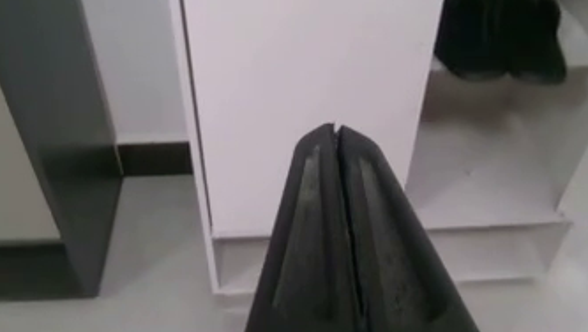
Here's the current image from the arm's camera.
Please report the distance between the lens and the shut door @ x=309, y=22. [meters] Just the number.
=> 0.521
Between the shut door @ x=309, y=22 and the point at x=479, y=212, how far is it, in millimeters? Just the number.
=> 364
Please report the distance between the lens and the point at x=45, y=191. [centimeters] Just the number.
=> 63.7
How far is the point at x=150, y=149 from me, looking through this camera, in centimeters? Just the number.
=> 91.9
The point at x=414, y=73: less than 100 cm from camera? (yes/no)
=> Yes.
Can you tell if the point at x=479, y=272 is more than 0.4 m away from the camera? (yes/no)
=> Yes.
